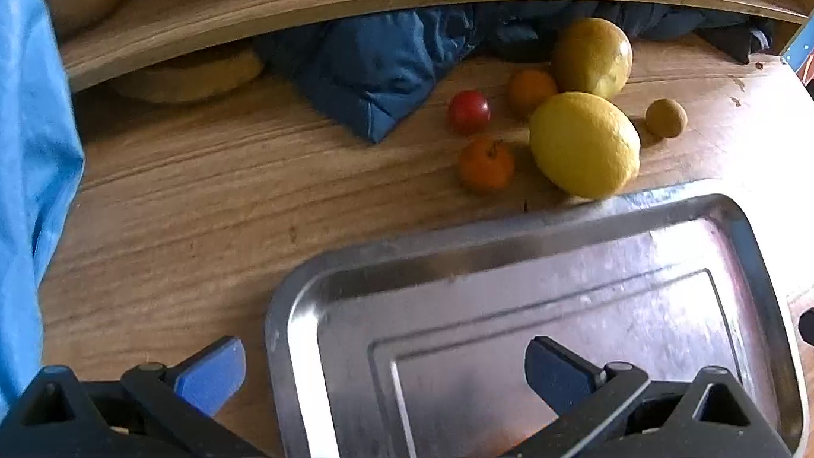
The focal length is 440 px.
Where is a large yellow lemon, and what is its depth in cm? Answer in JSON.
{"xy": [583, 143], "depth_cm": 19.4}
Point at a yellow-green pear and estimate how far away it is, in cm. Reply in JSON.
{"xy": [591, 57], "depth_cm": 21.6}
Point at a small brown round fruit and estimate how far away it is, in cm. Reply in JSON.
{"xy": [665, 117], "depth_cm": 23.5}
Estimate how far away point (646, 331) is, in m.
0.199
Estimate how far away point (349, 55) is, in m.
0.222
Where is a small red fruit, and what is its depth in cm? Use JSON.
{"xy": [468, 112], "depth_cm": 23.0}
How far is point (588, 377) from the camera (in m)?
0.093
